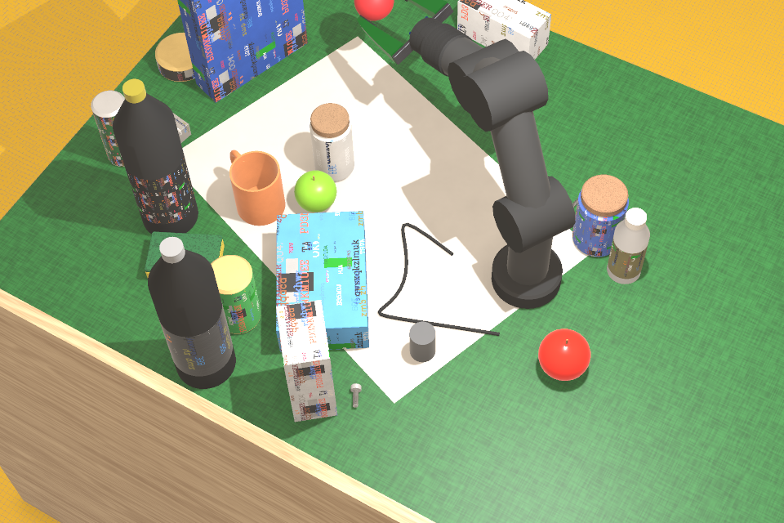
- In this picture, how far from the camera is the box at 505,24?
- approximately 2.19m
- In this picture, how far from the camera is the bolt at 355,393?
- approximately 1.91m
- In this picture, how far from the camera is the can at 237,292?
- approximately 1.88m
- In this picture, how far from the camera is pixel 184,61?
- approximately 2.21m
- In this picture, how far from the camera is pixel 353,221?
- approximately 2.00m
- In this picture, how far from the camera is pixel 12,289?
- approximately 2.03m
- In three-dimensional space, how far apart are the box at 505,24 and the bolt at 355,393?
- approximately 0.68m
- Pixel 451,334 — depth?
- approximately 1.97m
